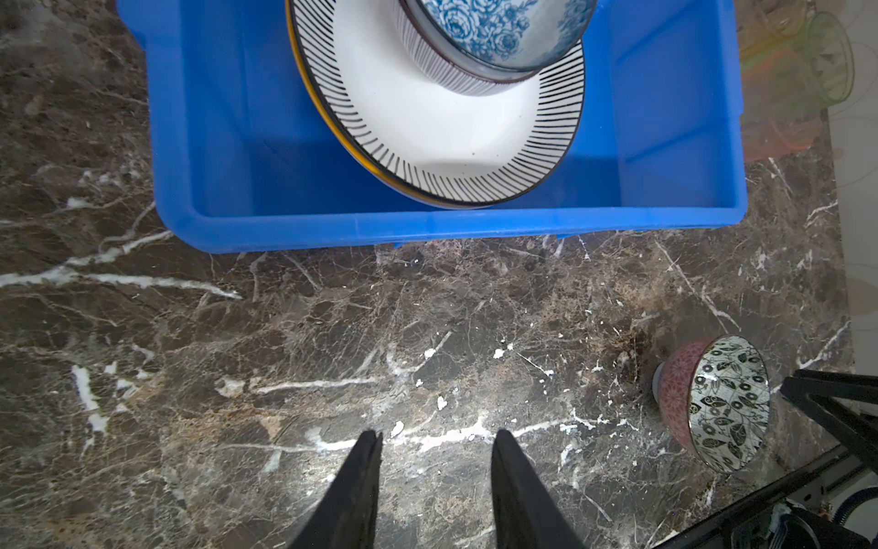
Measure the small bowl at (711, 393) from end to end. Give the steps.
Actual span: about 12.0 cm
Opposite edges: (695, 341), (741, 467)
Span in pixels = sqrt((741 - 695)^2 + (467 - 341)^2) = 134 px
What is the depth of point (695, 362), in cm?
27.0
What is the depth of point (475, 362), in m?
0.262
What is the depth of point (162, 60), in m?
0.118
